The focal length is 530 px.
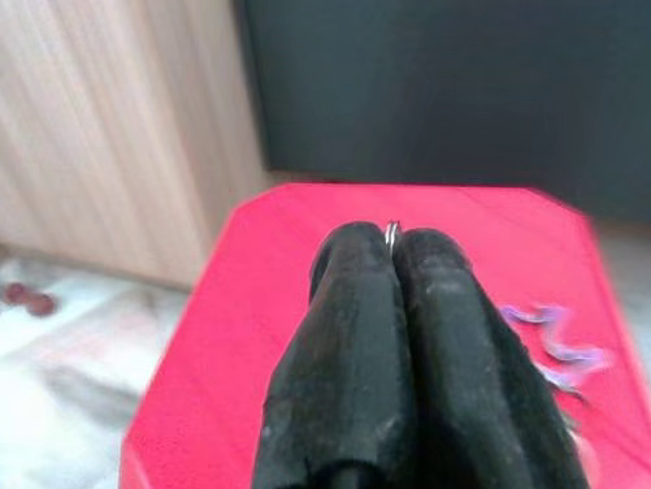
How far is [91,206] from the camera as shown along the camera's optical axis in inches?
32.00

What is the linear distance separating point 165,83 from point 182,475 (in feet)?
1.540

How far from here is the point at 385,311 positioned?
65 millimetres

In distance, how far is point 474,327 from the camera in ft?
0.207

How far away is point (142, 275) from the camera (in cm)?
89.1

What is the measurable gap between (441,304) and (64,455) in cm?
84.7

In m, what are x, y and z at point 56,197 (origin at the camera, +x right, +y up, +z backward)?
(-0.417, 0.075, -0.830)

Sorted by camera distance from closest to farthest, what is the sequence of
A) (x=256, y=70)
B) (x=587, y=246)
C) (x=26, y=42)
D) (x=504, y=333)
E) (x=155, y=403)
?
(x=504, y=333) < (x=155, y=403) < (x=587, y=246) < (x=26, y=42) < (x=256, y=70)

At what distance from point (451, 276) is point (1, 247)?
1.185m

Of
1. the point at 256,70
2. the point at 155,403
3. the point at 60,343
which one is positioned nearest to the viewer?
the point at 155,403

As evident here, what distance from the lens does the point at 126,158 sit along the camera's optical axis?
706mm

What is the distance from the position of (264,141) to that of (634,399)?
0.663 metres

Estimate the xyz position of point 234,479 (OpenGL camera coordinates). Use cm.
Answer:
(-4.3, -11.1, -25.5)

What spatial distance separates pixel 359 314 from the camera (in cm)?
6.4

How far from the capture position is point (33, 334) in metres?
0.939

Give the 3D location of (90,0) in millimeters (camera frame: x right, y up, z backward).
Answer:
(-249, 258, -554)

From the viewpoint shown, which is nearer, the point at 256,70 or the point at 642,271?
the point at 256,70

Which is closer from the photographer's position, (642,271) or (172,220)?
(172,220)

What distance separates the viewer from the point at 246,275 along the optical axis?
1.179 ft

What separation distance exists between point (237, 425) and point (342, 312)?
0.767ft

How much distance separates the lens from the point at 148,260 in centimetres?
85.6

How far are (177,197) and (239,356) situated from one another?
45.6cm

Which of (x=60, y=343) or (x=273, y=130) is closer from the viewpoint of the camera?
(x=273, y=130)
